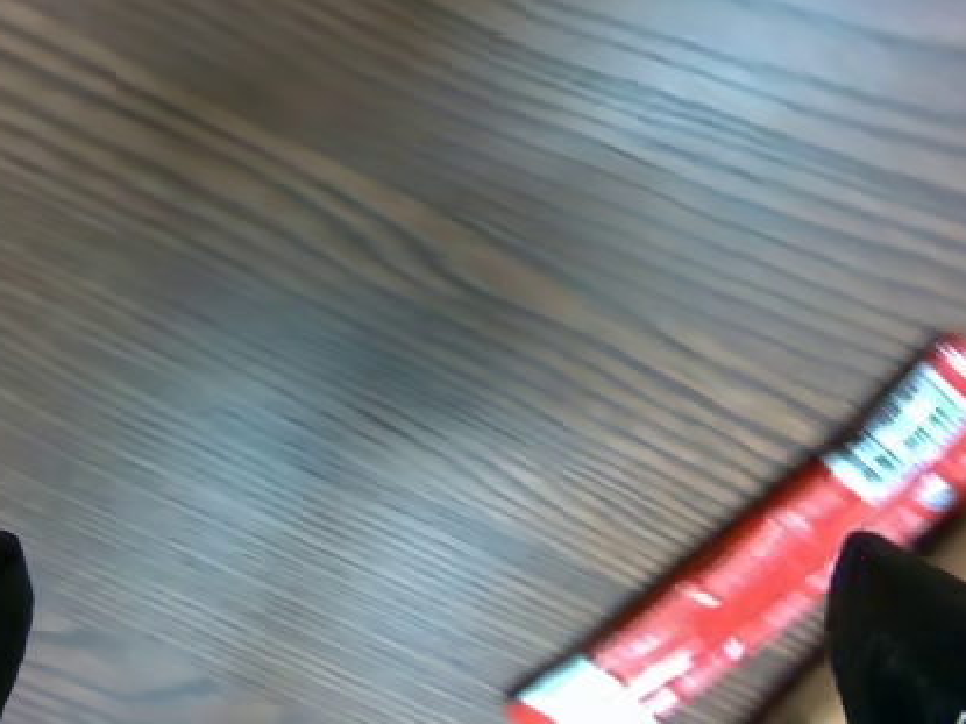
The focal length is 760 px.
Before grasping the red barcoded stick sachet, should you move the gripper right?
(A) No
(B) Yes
(B)
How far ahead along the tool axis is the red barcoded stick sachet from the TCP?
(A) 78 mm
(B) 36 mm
(A)
